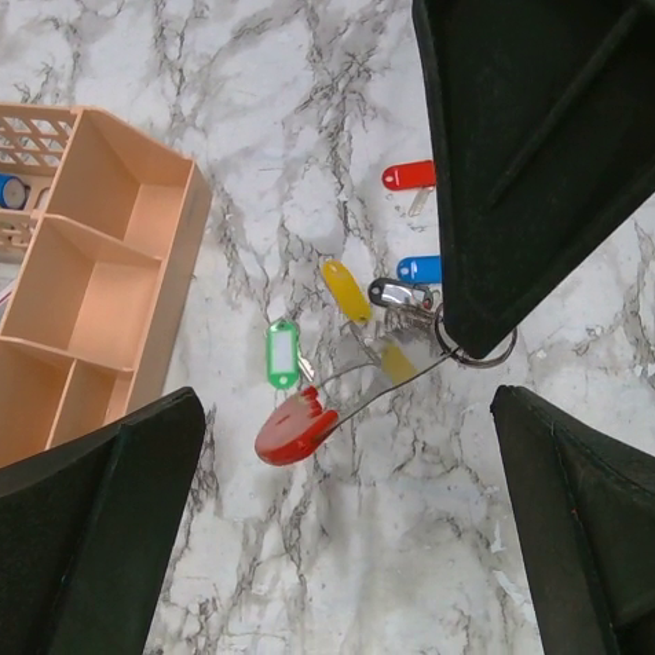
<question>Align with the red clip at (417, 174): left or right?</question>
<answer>right</answer>
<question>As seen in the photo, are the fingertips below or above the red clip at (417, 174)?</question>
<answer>below</answer>
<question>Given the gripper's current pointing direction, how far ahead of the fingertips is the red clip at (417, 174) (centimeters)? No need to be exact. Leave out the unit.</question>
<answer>29</answer>
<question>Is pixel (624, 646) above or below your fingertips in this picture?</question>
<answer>below</answer>
